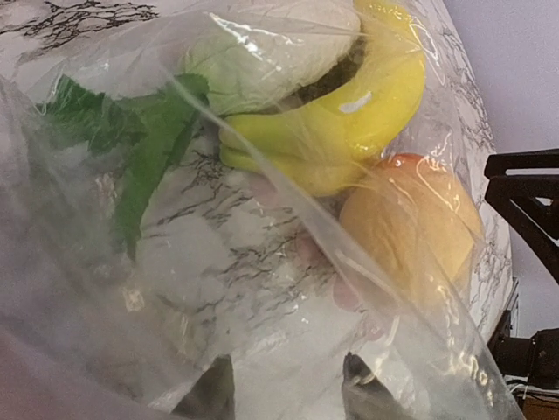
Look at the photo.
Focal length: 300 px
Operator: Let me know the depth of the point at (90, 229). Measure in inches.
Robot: 3.8 in
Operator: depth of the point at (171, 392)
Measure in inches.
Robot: 4.2 in
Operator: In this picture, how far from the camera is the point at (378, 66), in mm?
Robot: 110 mm
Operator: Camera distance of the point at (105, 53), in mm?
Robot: 101 mm
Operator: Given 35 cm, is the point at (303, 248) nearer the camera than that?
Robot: Yes
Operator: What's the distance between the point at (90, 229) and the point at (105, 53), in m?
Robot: 0.078 m
